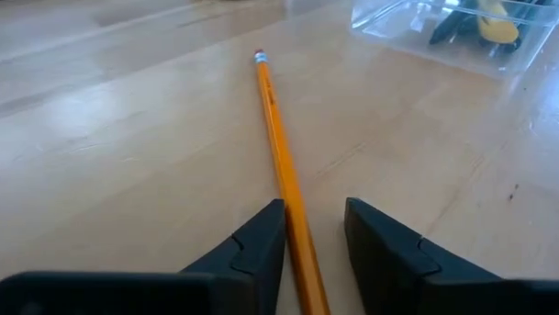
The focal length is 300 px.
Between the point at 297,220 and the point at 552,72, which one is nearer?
the point at 297,220

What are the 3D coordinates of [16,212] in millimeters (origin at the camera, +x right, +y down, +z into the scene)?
(-101, 21, 112)

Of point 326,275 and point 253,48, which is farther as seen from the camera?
point 253,48

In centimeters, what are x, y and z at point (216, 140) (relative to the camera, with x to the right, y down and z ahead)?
(-3.0, -0.8, 14.1)

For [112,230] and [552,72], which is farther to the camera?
[552,72]

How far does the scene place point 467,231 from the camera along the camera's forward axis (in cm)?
10.5

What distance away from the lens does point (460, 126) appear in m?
0.15

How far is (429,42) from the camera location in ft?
0.68

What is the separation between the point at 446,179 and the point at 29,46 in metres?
0.29

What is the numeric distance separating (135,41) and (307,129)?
0.17m

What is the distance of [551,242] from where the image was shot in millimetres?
103

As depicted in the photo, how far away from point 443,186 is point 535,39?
13.7 cm

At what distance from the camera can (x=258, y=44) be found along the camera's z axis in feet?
0.74

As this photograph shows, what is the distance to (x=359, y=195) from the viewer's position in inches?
4.65

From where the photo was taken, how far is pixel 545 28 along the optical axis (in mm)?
180

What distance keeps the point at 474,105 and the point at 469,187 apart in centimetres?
6.8

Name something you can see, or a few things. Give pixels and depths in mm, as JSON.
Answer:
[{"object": "orange pencil", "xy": [280, 172], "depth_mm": 121}, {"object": "worktop", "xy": [102, 130], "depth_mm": 149}]

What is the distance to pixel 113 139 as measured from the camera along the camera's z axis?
14.4 cm
